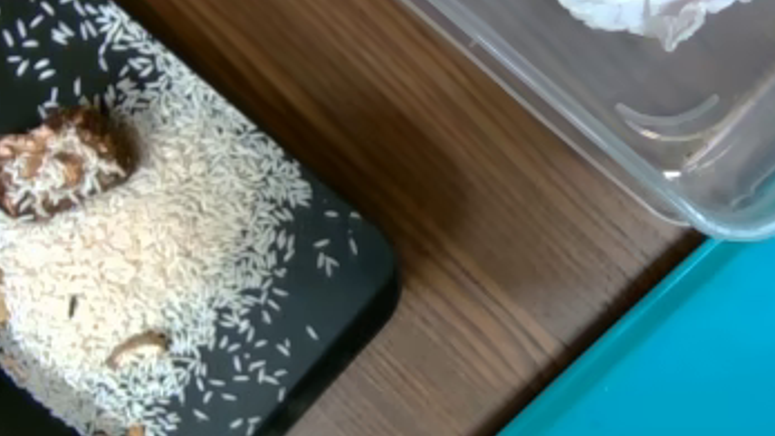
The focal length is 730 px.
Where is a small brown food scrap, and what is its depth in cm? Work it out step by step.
Location: (50, 166)
Edge pixels: (39, 125), (75, 205)
Size in pixels = sqrt((75 - 39)**2 + (205 - 125)**2) = 88 px
Real size ~ 3.3 cm
Depth = focal length * real size / size in pixels = 730 * 3.3 / 88 = 27.4 cm
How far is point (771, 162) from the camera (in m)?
0.282
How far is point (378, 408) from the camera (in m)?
0.323
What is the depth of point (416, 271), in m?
0.310
